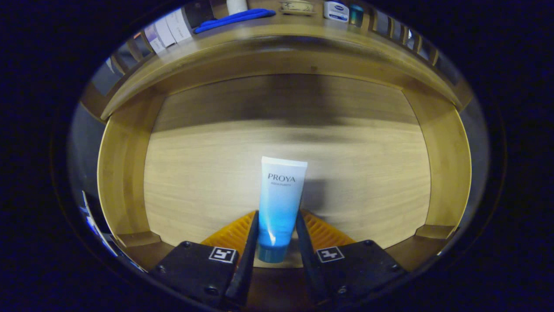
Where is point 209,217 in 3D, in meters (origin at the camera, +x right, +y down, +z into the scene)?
(-0.084, 0.087, 0.149)

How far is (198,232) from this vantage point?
0.469 feet

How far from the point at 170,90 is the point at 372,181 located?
0.37 m

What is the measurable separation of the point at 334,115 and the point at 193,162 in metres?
0.20

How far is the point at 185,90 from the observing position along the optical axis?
0.657ft

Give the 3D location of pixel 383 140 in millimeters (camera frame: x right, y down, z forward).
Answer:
(150, -27, 161)

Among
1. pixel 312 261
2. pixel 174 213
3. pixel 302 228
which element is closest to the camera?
pixel 312 261

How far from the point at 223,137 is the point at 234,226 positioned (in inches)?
4.89

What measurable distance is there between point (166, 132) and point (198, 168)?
106 millimetres

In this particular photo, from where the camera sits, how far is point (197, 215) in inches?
5.92

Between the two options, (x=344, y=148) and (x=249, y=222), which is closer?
(x=249, y=222)

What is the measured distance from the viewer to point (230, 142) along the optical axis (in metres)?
0.17

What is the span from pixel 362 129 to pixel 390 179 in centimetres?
8.9

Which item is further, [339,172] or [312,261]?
[339,172]

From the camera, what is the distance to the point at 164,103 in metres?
0.20

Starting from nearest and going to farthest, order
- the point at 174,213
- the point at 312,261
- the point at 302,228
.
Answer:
the point at 312,261
the point at 302,228
the point at 174,213

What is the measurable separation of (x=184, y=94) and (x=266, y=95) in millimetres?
161

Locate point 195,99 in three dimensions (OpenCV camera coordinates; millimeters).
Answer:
(-137, -111, 196)

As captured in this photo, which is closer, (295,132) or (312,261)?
(312,261)

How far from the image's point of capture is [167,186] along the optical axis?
0.16m

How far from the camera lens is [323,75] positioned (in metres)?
0.19

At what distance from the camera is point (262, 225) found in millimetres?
117

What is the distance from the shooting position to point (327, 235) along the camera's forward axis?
89mm
